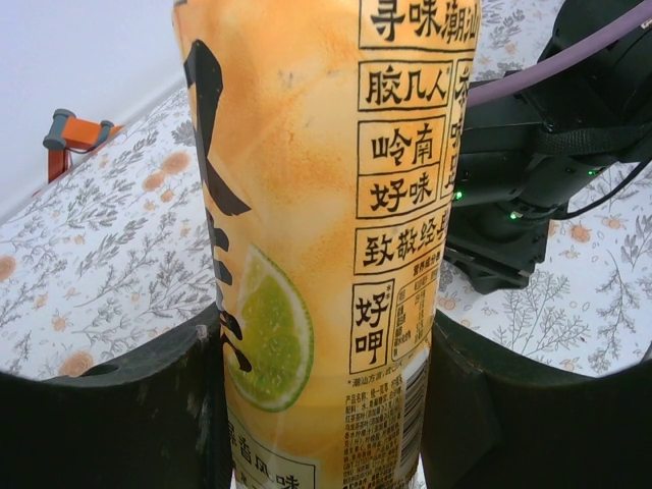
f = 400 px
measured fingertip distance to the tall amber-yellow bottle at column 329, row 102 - 3.9 inches.
